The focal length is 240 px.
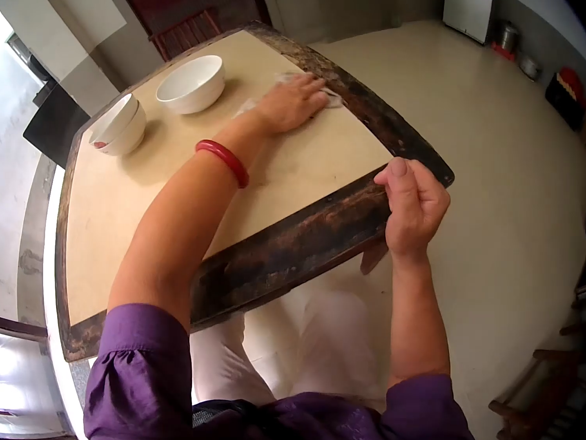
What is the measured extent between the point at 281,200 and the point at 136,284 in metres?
0.19

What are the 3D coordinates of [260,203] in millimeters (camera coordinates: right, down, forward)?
(-39, -20, 289)

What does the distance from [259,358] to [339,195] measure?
0.80 m

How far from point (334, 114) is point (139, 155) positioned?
372mm

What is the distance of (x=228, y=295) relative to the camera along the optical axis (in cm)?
25.5

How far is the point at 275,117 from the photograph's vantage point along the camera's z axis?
0.912 feet

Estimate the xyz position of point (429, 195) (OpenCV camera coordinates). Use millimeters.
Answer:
(118, -20, 182)

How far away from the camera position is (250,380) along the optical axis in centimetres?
45.0

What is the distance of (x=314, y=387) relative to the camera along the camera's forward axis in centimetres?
40.8

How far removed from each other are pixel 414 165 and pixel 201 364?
51.4cm

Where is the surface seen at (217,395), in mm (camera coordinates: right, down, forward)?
(-149, 377, 396)

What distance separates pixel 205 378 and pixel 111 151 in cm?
49.4

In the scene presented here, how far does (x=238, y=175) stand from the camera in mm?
243

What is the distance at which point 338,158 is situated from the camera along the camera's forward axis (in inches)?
11.66

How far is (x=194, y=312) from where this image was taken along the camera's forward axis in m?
0.25

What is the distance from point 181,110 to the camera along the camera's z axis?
348 mm

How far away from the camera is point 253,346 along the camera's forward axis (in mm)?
845
